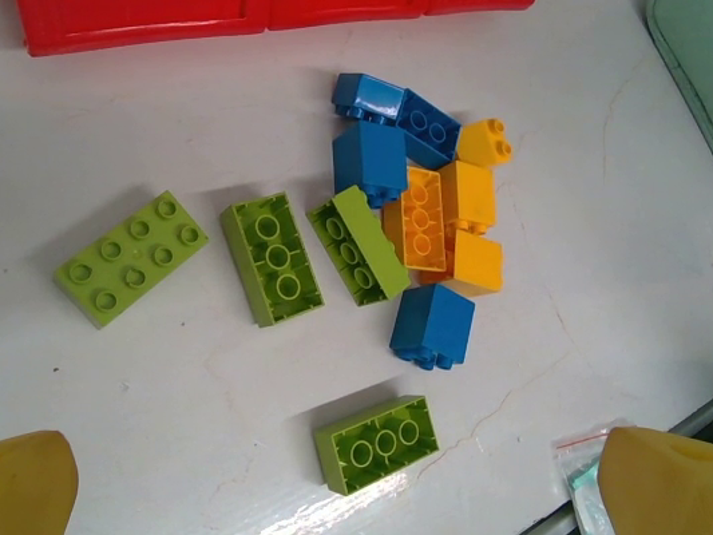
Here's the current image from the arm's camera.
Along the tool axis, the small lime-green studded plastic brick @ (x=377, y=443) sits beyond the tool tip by 13.6 cm.
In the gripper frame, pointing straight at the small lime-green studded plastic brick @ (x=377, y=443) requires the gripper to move down.
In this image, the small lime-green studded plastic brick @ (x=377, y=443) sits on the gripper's right.
